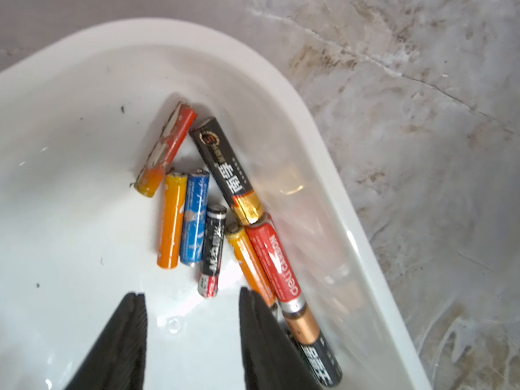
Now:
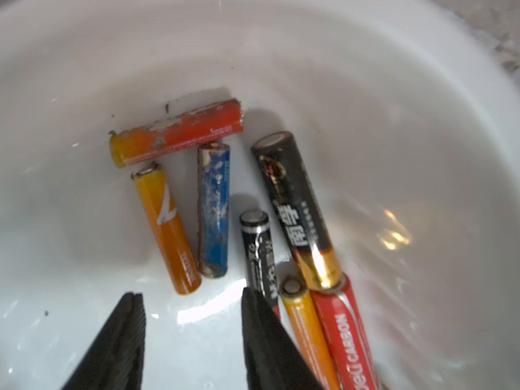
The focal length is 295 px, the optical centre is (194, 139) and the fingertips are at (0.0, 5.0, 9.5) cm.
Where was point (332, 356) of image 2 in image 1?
[266, 272]
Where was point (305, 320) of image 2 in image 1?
[244, 250]
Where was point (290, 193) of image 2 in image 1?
[224, 156]
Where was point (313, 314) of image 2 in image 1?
[248, 244]
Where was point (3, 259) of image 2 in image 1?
out of view
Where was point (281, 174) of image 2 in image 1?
[217, 142]
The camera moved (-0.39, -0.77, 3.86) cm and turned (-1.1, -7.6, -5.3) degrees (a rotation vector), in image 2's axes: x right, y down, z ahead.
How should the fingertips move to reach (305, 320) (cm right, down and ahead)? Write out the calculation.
In image 1: (244, 250)
Lens distortion: small
Without the rotation = (244, 250) rotated by (1.1, 7.6, 5.3) degrees = (274, 253)
Parallax in y = 253 − 320 = -67 px
Pixels from centre = 253 − 139 = 114 px
Depth = (focal length × move down − pixels from centre × move ahead) ÷ parallax = (295 × (-0.77) − 114 × 3.86) ÷ (-67) = (-227.15 − 440.04) ÷ (-67) = -667.19 ÷ (-67) = 10.0 cm
Right of the camera ≈ 3.7 cm
Down from the camera ≈ 5.7 cm
Offset = (right, down, depth) − fingertips = (3.7, 5.7, 10.0) − (0.0, 5.0, 9.5) = (3.7, 0.7, 0.5) cm
Between the fingers? maybe
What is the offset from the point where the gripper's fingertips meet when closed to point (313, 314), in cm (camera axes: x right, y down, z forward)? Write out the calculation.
In image 1: (248, 244)
Lens distortion: small
Without the rotation = (248, 244) rotated by (1.1, 7.6, 5.3) degrees = (279, 247)
Parallax in y = 247 − 314 = -67 px
Pixels from centre = 247 − 139 = 108 px
Depth = (focal length × move down − pixels from centre × move ahead) ÷ parallax = (295 × (-0.77) − 108 × 3.86) ÷ (-67) = (-227.15 − 416.88) ÷ (-67) = -644.03 ÷ (-67) = 9.6 cm
Right of the camera ≈ 3.9 cm
Down from the camera ≈ 5.3 cm
Offset = (right, down, depth) − fingertips = (3.9, 5.3, 9.6) − (0.0, 5.0, 9.5) = (3.9, 0.3, 0.1) cm
Between the fingers? maybe
